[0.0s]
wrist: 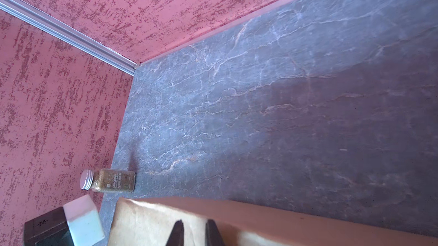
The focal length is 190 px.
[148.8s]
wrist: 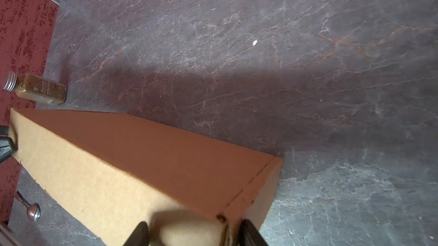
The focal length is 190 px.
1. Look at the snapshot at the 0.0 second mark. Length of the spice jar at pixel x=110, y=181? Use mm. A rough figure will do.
The span of the spice jar at pixel x=110, y=181 along its longest direction is 122 millimetres.
